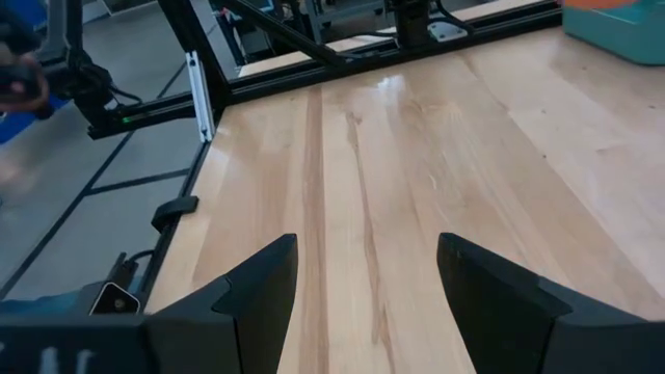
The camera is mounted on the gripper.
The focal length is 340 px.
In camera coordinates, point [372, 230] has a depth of 0.323 m.
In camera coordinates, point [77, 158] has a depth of 2.596 m.
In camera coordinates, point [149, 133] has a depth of 2.600 m.
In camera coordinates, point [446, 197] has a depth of 0.329 m.
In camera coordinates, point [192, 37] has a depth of 0.525 m.
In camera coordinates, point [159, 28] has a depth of 4.577 m.
